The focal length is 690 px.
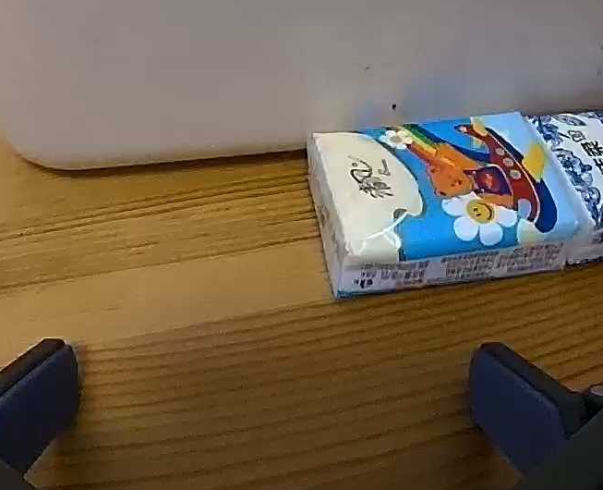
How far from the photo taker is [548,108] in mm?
203

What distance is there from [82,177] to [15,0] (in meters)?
0.07

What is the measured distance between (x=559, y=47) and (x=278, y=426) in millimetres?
128

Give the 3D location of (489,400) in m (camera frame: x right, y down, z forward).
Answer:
(0.038, 0.032, 0.134)

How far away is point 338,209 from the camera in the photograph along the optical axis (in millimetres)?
171

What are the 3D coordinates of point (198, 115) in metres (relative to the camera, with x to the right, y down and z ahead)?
(-0.027, -0.034, 0.179)

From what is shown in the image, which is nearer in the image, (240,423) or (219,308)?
(240,423)

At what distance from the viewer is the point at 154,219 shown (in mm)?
194

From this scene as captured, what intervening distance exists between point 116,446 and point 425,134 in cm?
11.6

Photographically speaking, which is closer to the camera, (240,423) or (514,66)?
(240,423)

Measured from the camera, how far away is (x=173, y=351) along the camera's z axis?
6.54 inches

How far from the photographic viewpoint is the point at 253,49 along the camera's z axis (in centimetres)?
16.3

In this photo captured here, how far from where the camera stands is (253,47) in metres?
0.16

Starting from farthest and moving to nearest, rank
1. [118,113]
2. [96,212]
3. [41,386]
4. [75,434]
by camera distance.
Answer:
1. [96,212]
2. [118,113]
3. [75,434]
4. [41,386]

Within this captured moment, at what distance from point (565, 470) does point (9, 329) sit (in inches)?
5.50

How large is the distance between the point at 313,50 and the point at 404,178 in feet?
0.13

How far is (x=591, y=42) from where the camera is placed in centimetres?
18.3

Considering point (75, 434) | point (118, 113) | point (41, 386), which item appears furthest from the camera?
point (118, 113)

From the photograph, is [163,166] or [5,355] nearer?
[5,355]

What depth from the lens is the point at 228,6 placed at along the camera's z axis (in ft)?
0.49

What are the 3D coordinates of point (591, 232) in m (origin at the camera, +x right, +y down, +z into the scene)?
(0.077, -0.002, 0.172)

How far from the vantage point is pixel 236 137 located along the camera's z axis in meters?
0.19

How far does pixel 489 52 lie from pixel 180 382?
11.8 centimetres
